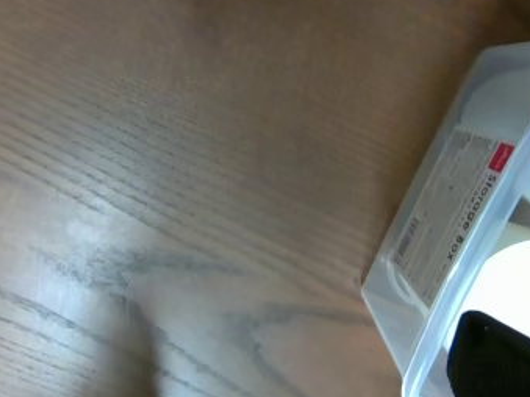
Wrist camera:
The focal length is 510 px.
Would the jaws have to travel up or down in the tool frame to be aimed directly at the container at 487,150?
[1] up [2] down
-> [2] down
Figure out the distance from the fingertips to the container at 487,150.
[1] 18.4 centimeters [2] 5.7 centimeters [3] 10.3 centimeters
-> [1] 18.4 centimeters
